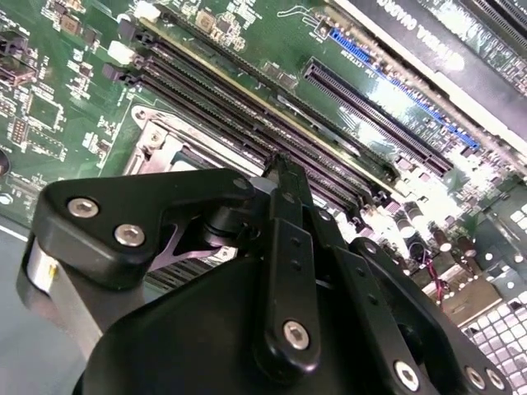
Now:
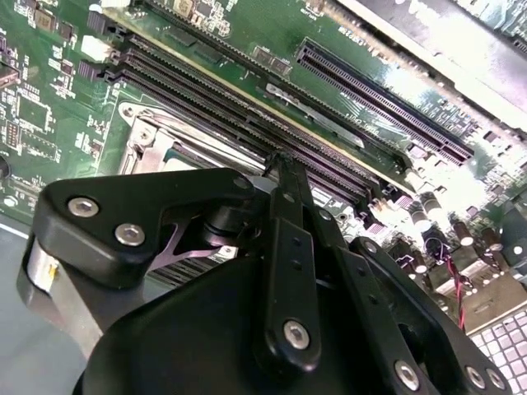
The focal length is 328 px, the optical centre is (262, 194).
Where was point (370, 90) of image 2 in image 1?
[367, 106]
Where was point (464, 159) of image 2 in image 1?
[445, 171]
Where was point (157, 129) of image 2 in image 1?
[168, 132]
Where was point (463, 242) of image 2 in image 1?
[442, 248]
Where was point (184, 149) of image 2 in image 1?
[192, 152]
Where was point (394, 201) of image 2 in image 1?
[384, 207]
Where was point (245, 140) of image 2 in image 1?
[251, 146]
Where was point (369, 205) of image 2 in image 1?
[361, 211]
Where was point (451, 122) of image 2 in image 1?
[434, 138]
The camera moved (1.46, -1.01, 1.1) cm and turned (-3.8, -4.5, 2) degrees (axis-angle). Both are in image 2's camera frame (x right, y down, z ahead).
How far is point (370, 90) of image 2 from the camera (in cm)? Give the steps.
In image 1: (367, 106)
Lens distortion: small
Corrected for the turn = (367, 106) rotated by (3.8, 4.5, -2) degrees = (395, 75)
Shift in x = 395 − 370 = 25 px
Pixels from centre = 395 − 262 = 133 px
Depth = (focal length × move right − pixels from centre × move ahead) / shift = (328 × 1.46 − 133 × 1.1) / 25 = (478.88 − 146.3) / 25 = 332.58 / 25 = 13.3 cm
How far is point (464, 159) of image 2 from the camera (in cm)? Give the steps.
In image 1: (445, 171)
Lens distortion: small
Corrected for the turn = (445, 171) rotated by (3.8, 4.5, -2) degrees = (481, 140)
Shift in y = 140 − 159 = -19 px
Pixels from centre = 140 − 194 = -54 px
Depth = (focal length × move down − pixels from centre × move ahead) / shift = (328 × (-1.01) − (-54) × 1.1) / (-19) = (-331.28 − (-59.4)) / (-19) = -271.88 / (-19) = 14.3 cm
